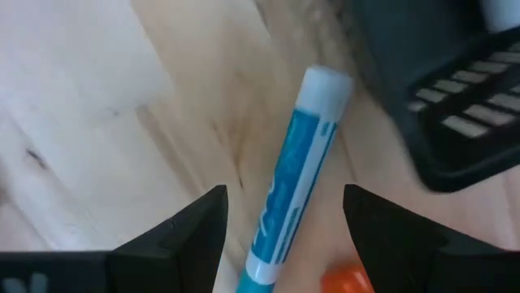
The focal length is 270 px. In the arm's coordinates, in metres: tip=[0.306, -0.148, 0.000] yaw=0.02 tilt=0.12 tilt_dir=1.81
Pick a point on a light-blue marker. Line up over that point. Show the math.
Light-blue marker: pixel (294, 176)
Going straight down, the gripper lands at: (286, 192)
Gap right in the image ≈ 0.003 m
Gap up in the image ≈ 0.009 m
Image right, in the arm's axes = (cos(yaw), sin(yaw)) = (cos(0.02), sin(0.02)) = (1.000, 0.020)
Image up, in the arm's axes = (-sin(yaw), cos(yaw)) = (-0.020, 1.000)
Move = gap right × image right + gap up × image up = 0.003 × (1.000, 0.020) + 0.009 × (-0.020, 1.000) = (0.003, 0.009) m
Goal = tip + move = (0.306, -0.148) + (0.003, 0.009) = (0.309, -0.139) m
Length of the move = √(0.003² + 0.009²) = 0.009 m
Lined up already (within 0.02 m)? 0.009 < 0.02, so yes
